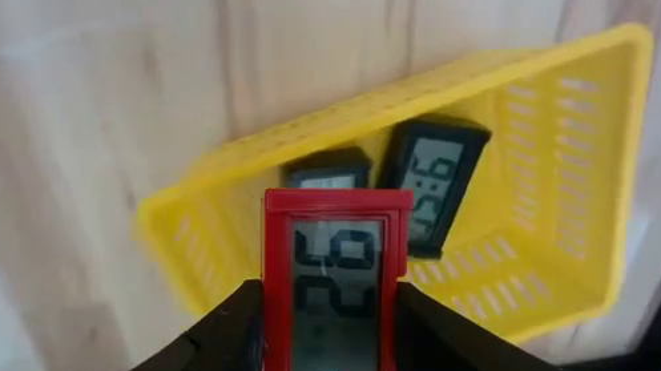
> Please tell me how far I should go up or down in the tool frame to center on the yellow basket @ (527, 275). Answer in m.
Down: 0.033 m
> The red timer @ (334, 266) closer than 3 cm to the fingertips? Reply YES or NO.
YES
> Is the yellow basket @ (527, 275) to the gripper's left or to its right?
Right
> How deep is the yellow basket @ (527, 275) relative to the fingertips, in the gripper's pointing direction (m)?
0.079 m
